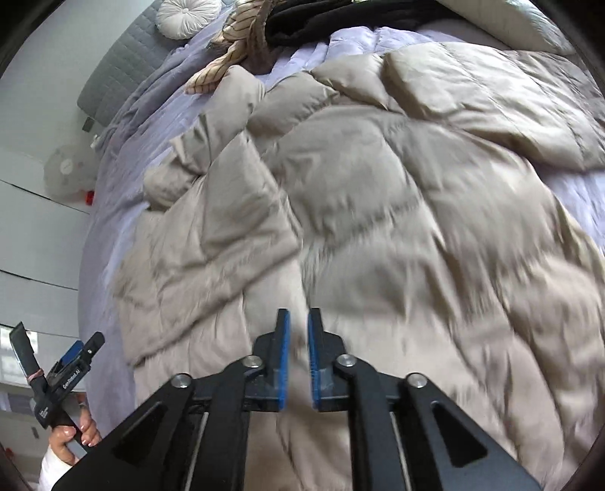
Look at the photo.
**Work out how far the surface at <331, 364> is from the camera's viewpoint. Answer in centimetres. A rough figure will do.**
Its depth is about 8 centimetres.

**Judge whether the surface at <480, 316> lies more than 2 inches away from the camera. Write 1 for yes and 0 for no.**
1

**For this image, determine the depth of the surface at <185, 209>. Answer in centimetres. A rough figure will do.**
Approximately 24 centimetres.

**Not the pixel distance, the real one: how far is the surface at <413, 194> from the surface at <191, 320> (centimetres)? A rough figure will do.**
Approximately 21 centimetres.

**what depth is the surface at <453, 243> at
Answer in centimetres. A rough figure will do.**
I'd say 11 centimetres.

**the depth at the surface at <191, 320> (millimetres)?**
The surface at <191, 320> sits about 197 millimetres away.

